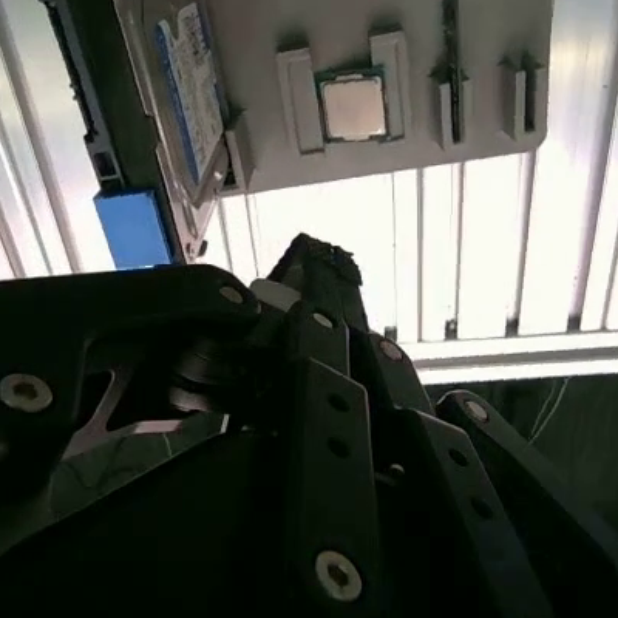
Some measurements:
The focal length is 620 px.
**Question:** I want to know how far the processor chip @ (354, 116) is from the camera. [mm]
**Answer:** 321

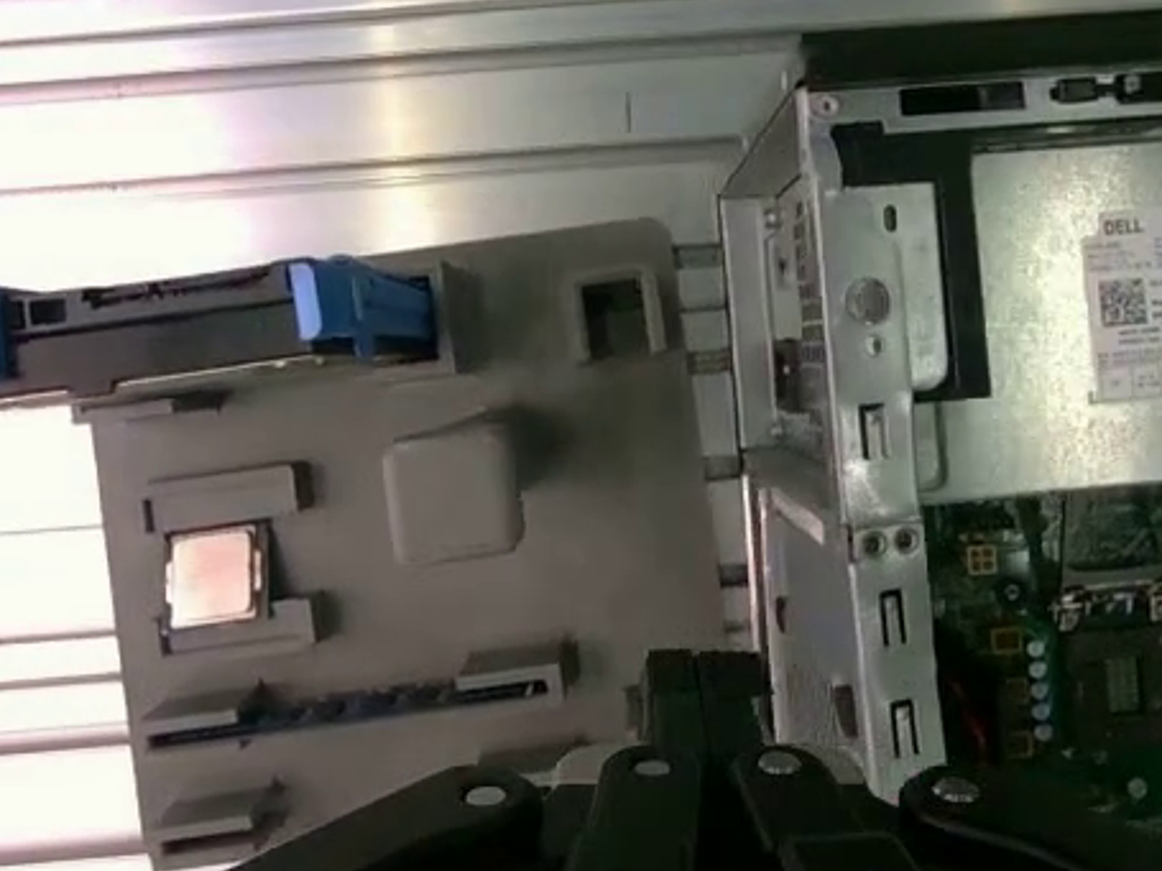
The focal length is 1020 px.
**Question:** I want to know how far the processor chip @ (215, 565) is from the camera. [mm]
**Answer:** 356

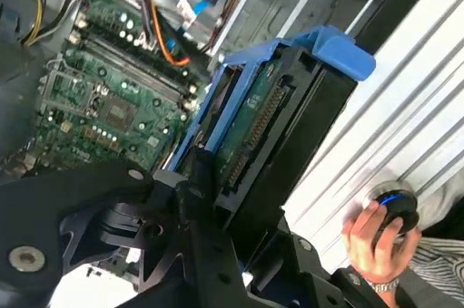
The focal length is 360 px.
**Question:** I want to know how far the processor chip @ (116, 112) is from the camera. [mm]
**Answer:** 469

